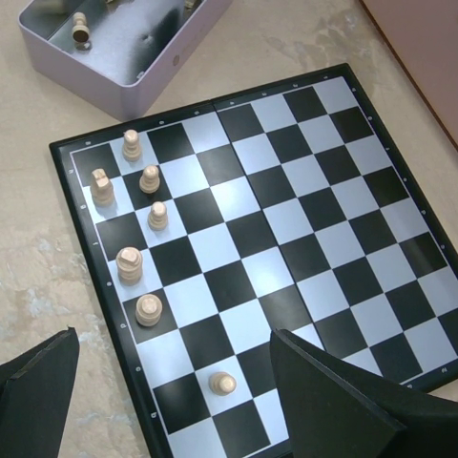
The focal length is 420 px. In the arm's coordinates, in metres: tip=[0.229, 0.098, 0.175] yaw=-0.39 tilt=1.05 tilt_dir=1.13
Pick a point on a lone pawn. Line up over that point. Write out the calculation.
Lone pawn: pixel (222, 384)
Spot straight below the gripper: (153, 352)
Gap right in the image ≈ 0.043 m
Gap up in the image ≈ -0.020 m
Image right, in the arm's axes = (cos(yaw), sin(yaw)) = (cos(-0.39), sin(-0.39)) = (0.925, -0.380)
Image up, in the arm's axes = (-sin(yaw), cos(yaw)) = (0.380, 0.925)
Move = gap right × image right + gap up × image up = 0.043 × (0.925, -0.380) + (-0.020) × (0.380, 0.925) = (0.032, -0.035) m
New position = tip + move = (0.229, 0.098) + (0.032, -0.035) = (0.261, 0.063) m
Distance to move = √(0.032² + (-0.035)²) = 0.047 m
Lined up already (within 0.02 m)? 0.047 ≥ 0.02, so no
